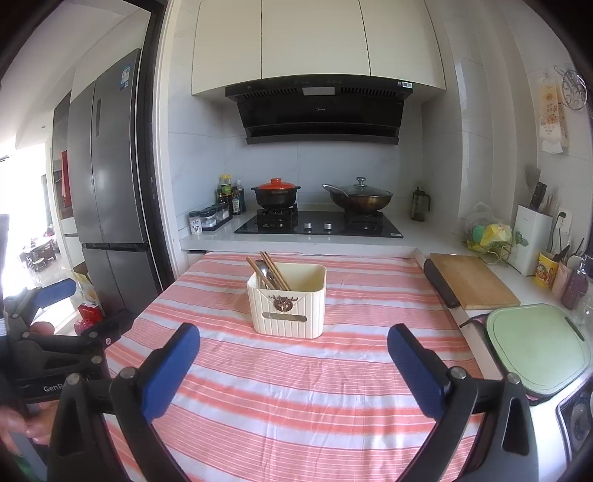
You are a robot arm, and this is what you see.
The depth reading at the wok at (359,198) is 95.7 cm.
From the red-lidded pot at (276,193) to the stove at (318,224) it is 25.7 cm.
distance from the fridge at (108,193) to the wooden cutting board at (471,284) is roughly 161.4 cm
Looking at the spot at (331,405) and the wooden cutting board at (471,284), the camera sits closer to the spot at (331,405).
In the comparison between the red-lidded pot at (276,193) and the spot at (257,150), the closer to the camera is the red-lidded pot at (276,193).
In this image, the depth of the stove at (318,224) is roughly 108.7 cm.
